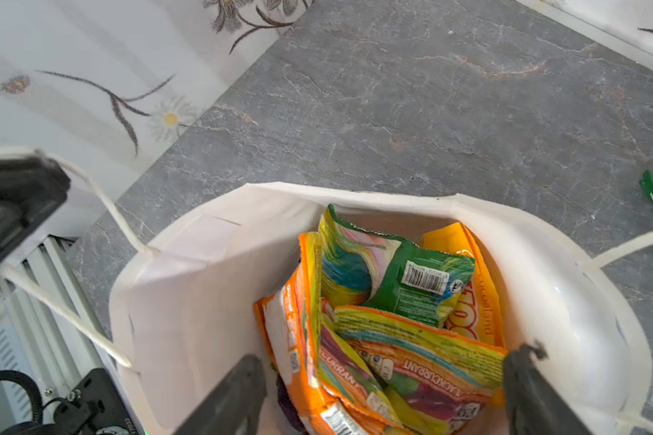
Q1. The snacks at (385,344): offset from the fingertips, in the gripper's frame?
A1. 0.6 cm to the right, 9.4 cm down, 8.5 cm forward

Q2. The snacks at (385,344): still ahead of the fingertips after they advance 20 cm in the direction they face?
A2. no

